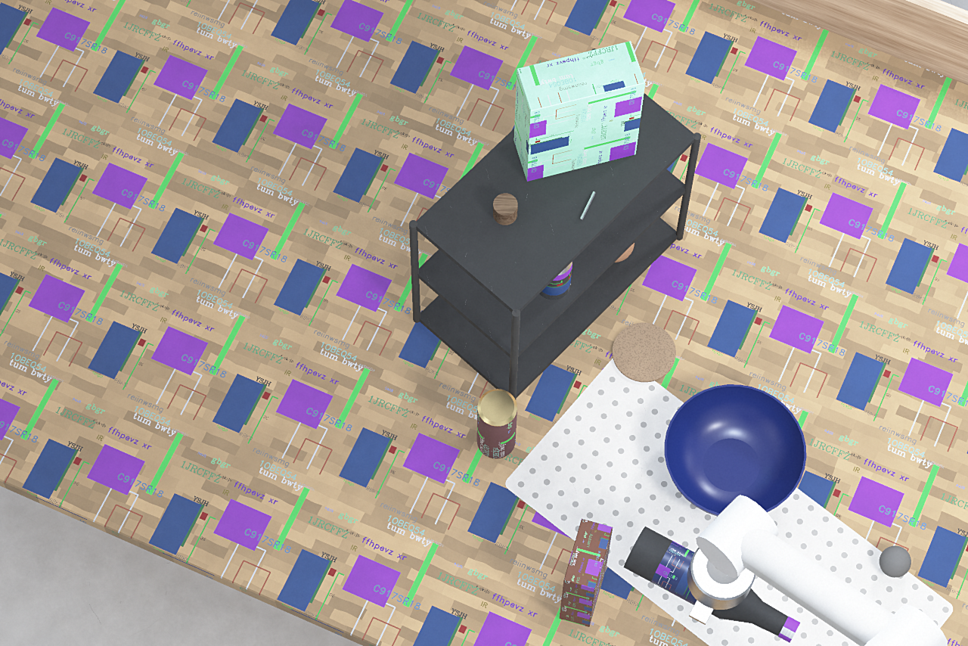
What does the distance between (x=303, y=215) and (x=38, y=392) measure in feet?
1.475

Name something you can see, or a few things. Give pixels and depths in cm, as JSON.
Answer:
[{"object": "box", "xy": [585, 573], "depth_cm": 340.3}, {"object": "bottle", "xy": [672, 577], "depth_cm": 337.5}]

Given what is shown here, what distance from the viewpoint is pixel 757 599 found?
3376 millimetres

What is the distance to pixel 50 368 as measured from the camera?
12.110 ft

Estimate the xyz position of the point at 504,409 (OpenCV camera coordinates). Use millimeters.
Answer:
(28, 115, 3529)

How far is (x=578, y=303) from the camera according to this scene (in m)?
3.725

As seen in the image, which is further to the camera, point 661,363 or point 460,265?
point 661,363

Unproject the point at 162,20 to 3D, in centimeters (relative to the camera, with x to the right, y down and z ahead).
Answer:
(-47.2, -44.4, 390.9)

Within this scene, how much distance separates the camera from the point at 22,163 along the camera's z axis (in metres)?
3.816

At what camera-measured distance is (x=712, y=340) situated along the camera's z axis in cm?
371.6

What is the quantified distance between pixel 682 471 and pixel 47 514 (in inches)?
53.58

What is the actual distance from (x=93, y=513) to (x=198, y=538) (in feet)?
0.488

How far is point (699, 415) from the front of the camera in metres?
3.644

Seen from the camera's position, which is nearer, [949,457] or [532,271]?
[532,271]

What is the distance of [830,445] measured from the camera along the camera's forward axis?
11.994 ft

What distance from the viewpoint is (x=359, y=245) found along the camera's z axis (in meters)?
3.769

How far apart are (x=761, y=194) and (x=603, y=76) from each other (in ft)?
1.890

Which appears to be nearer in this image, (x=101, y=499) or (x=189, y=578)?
(x=101, y=499)
